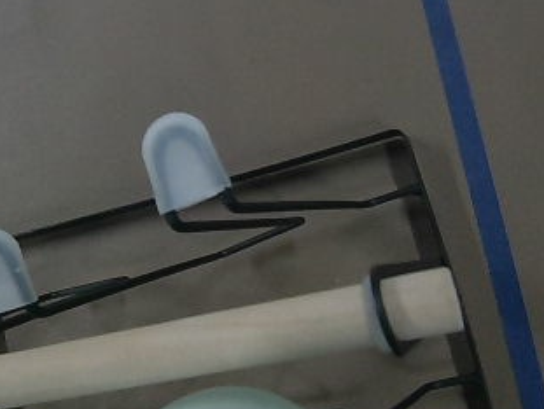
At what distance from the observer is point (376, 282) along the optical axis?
17.6 centimetres

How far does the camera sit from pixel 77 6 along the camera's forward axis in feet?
1.32

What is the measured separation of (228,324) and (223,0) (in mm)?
233

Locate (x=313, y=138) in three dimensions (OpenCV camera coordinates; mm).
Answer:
(18, -29, 366)

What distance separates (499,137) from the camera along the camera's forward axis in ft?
1.13

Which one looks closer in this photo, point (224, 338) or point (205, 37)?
point (224, 338)

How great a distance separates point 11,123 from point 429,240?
0.22m

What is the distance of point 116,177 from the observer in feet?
1.28

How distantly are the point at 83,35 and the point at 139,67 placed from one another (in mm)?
36

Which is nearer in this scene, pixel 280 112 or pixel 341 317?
pixel 341 317

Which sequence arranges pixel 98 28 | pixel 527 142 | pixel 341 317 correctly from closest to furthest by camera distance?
pixel 341 317, pixel 527 142, pixel 98 28

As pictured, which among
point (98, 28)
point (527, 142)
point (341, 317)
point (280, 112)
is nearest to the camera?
point (341, 317)

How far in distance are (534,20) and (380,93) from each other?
68mm

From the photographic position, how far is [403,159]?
1.166 feet

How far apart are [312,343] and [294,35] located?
21.9 cm

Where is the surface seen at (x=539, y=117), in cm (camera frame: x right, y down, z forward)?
(10.8, -3.5, 34.1)

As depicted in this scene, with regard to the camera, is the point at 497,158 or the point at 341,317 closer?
the point at 341,317

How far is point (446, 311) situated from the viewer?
173 millimetres

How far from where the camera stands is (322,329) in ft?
0.58

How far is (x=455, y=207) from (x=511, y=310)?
0.05 meters

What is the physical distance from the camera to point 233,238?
0.37 m

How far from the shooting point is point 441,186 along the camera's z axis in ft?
1.15

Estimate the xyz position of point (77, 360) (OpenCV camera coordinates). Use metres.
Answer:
(-0.047, 0.038, 0.192)
